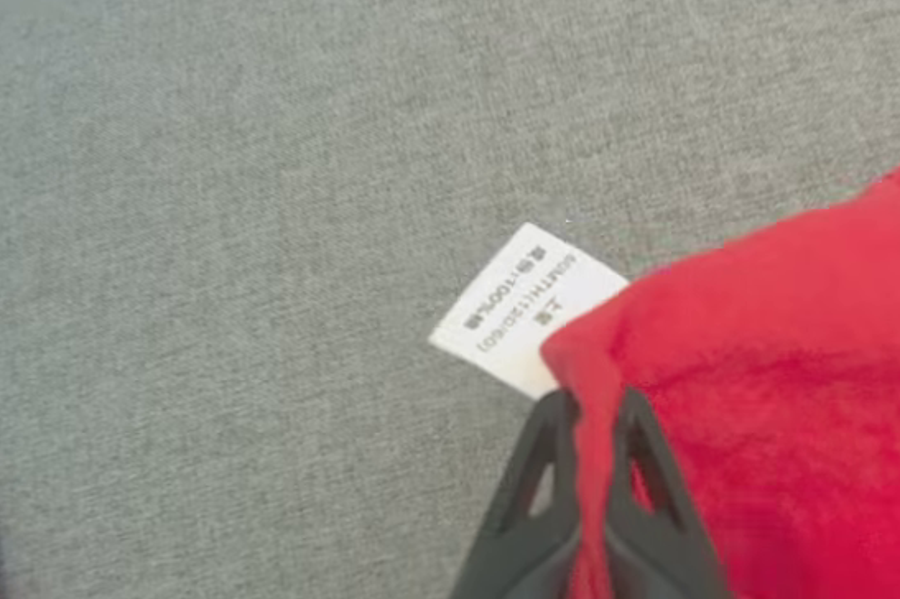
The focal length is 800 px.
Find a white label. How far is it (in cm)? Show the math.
Pixel: (540, 283)
Endpoints: (486, 370), (571, 246)
Span in pixels = √((571 - 486)² + (370 - 246)²) = 150 px
Real span ≈ 3.2 cm
Distance = focal length × real span / span in pixels = 800 × 3.2 / 150 = 17.1 cm
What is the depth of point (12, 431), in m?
0.190
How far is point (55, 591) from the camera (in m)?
0.177
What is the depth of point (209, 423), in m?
0.178
